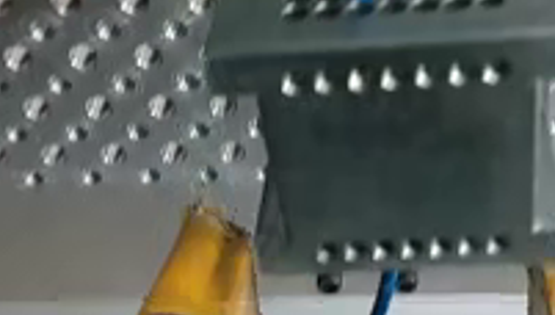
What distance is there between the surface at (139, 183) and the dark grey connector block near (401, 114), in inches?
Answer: 8.1
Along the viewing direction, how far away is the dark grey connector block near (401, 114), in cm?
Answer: 10.6
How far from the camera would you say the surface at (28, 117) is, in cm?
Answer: 28.5
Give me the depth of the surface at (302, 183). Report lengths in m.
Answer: 0.118
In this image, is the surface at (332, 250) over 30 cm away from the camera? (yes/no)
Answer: no
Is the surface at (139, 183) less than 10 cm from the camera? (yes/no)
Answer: no
